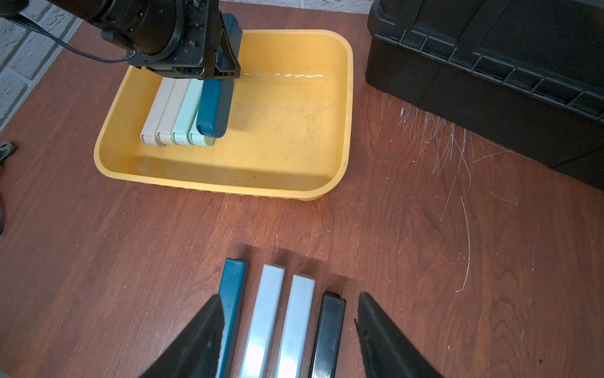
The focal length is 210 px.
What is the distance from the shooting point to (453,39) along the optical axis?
233 mm

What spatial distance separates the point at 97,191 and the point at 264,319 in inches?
13.32

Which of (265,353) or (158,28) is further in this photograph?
(265,353)

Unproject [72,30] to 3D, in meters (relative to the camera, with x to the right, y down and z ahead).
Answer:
(-0.543, -0.357, 0.518)

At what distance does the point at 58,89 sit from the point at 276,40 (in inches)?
18.67

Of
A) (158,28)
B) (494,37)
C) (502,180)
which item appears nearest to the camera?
(158,28)

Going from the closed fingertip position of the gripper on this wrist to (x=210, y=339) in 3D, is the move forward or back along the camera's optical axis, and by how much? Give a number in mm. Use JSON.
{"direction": "back", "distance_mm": 20}

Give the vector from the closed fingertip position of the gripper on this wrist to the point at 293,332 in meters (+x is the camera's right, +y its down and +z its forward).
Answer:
(0.000, 0.098, 0.136)

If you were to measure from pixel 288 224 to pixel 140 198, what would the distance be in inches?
9.57

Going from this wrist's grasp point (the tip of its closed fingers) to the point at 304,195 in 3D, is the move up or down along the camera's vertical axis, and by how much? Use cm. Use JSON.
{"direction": "up", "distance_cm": 4.2}

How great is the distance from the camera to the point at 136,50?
0.190 m

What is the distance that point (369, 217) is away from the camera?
0.970ft

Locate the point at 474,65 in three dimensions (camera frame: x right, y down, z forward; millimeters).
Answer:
(199, -123, 232)

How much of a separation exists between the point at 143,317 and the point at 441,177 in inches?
17.70

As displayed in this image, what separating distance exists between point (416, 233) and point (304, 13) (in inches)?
17.56

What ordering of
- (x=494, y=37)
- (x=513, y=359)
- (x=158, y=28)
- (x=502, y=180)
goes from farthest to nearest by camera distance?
(x=502, y=180)
(x=513, y=359)
(x=494, y=37)
(x=158, y=28)

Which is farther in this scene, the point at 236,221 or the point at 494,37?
the point at 236,221

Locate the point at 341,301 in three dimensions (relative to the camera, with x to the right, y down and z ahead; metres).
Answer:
(0.053, 0.119, 0.233)

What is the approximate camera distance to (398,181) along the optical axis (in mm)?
307

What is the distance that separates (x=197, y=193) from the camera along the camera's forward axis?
33.2 cm

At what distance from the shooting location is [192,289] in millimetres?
291

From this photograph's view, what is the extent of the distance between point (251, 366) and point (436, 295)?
230 mm

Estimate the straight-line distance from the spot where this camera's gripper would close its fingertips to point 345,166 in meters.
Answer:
0.177

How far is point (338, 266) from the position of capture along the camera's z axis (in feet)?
0.920

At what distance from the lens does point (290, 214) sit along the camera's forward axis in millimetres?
309

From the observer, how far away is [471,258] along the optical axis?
0.267 meters

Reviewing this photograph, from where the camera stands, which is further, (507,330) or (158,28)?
(507,330)
